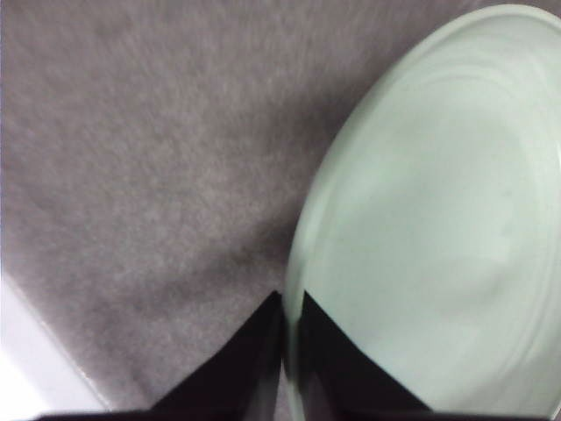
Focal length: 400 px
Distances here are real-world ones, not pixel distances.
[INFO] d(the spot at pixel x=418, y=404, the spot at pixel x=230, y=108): 13.0 cm
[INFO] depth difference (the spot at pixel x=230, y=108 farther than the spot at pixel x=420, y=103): 2.4 cm
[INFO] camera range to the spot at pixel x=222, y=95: 16.3 cm
